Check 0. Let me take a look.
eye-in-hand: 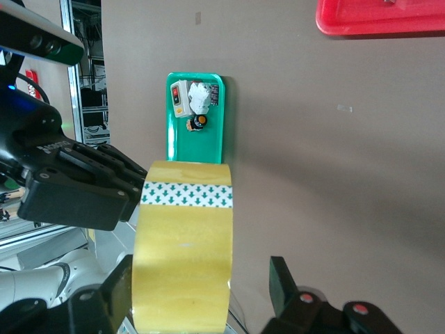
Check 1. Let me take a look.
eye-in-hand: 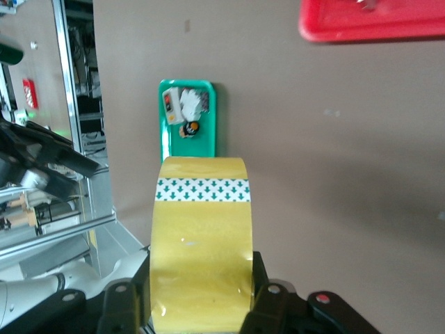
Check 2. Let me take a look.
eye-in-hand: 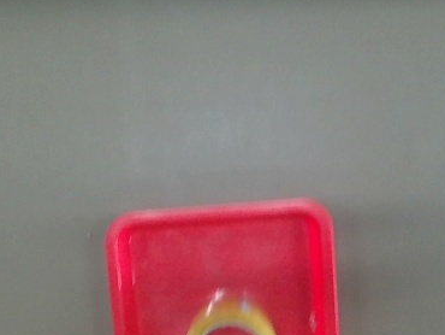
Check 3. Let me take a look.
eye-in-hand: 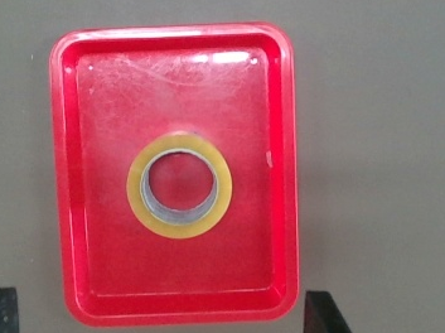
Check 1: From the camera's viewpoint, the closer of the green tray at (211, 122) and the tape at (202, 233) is the tape.
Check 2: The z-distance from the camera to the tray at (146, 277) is 0.571 metres.
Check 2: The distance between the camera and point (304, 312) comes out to 0.565 metres.
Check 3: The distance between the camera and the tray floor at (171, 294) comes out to 0.591 metres.
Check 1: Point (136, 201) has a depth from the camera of 1.242 metres.
